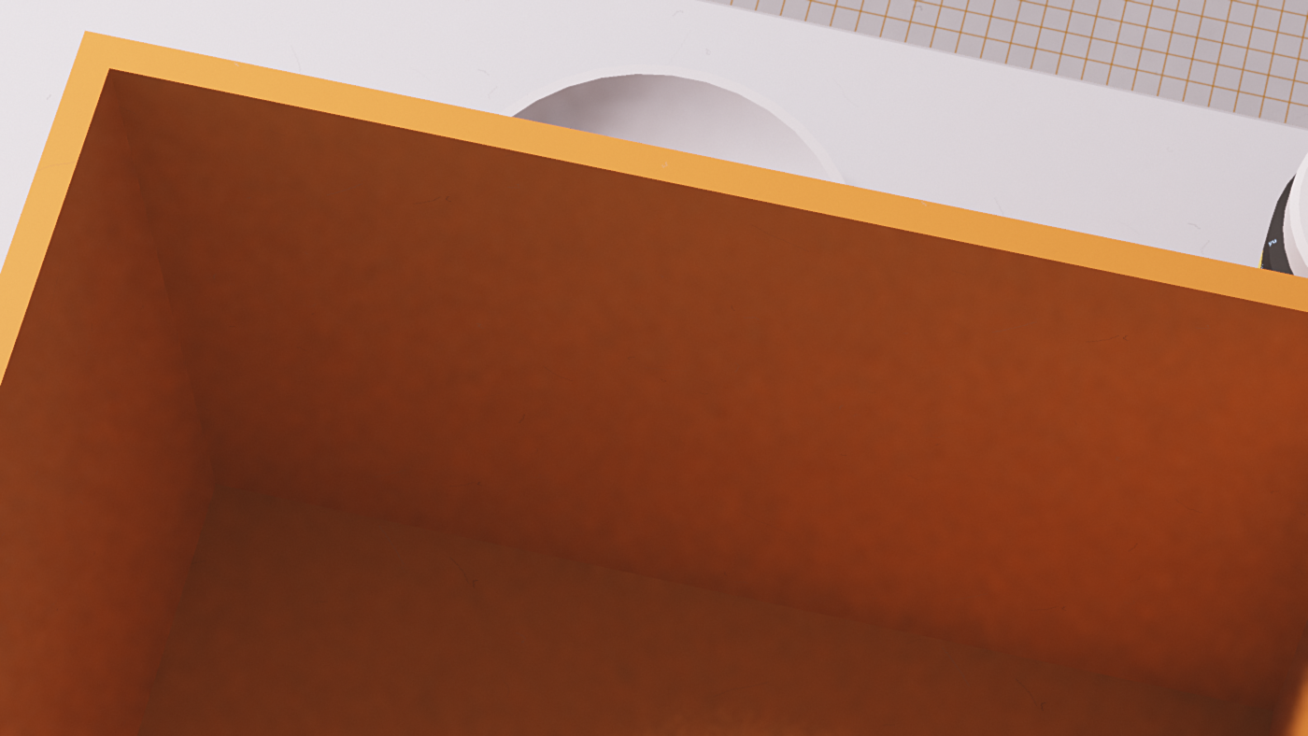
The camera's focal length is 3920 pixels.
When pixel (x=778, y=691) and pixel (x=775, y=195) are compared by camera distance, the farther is pixel (x=778, y=691).
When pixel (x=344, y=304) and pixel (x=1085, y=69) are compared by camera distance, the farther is pixel (x=1085, y=69).
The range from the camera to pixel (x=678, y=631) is 1.02 meters.
